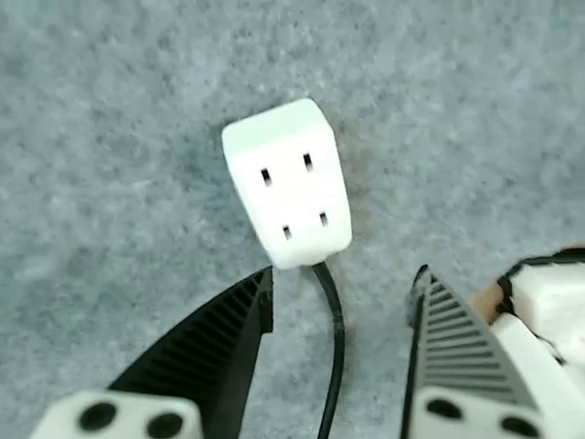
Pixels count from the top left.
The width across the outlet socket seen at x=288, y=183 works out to three centimetres.
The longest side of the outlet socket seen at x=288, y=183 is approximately five centimetres.
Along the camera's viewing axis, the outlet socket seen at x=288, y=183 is eleven centimetres out.
